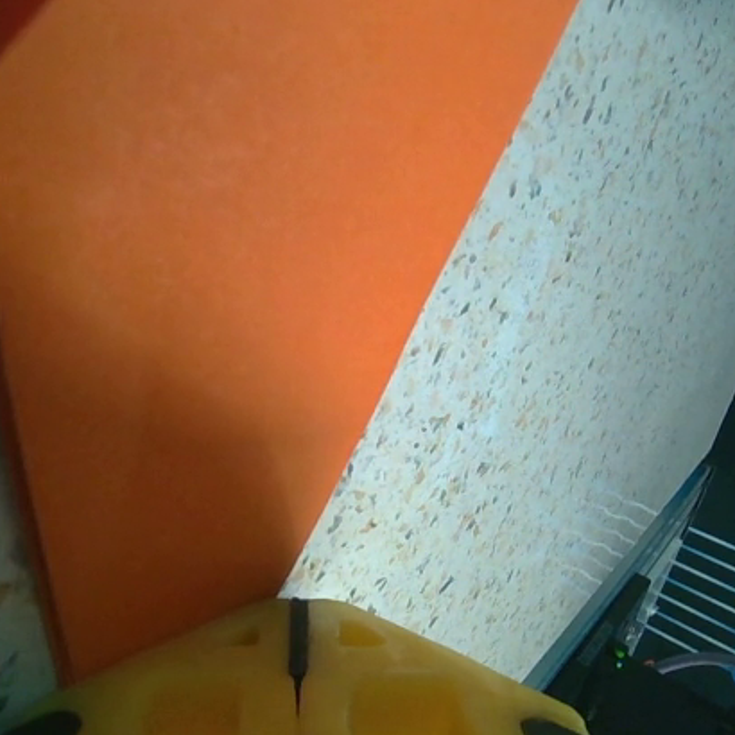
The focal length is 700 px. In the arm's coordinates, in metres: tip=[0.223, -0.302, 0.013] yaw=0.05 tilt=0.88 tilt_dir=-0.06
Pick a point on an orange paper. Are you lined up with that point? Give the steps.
Orange paper: at (230, 155)
Going straight down, the gripper lands at: (271, 620)
Gap right in the image ~ -0.007 m
Gap up in the image ~ 0.064 m
Image right, in the arm's axes = (cos(yaw), sin(yaw)) = (cos(0.05), sin(0.05)) = (0.999, 0.050)
Image up, in the arm's axes = (-sin(yaw), cos(yaw)) = (-0.050, 0.999)
Move = gap right * image right + gap up * image up = -0.007 * (0.999, 0.050) + 0.064 * (-0.050, 0.999) = (-0.010, 0.064) m
New position = tip + move = (0.223, -0.302) + (-0.010, 0.064) = (0.213, -0.238) m
Distance to move = sqrt((-0.010)**2 + 0.064**2) = 0.065 m
Lined up (within 0.02 m)? 0.065 >= 0.02, so no
